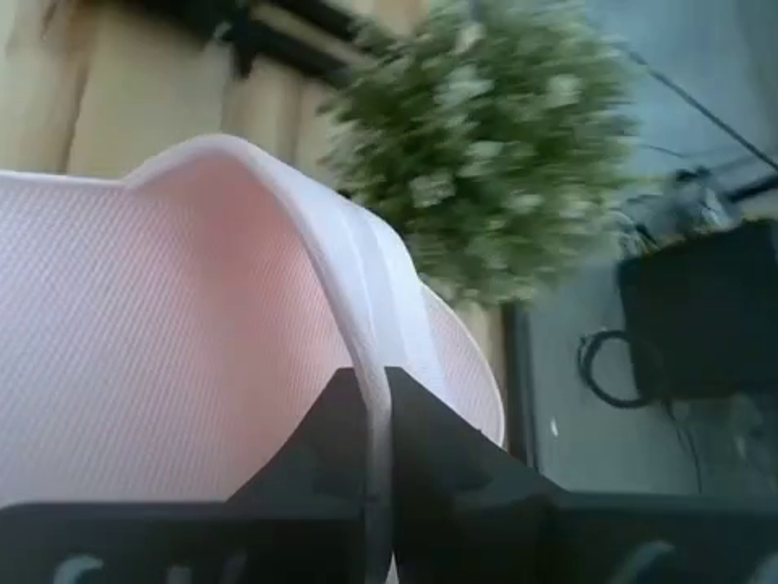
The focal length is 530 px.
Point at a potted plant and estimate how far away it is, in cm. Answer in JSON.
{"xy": [478, 153], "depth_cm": 23.9}
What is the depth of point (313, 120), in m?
0.434
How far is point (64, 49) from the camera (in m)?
0.334
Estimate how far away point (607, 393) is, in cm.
195.7
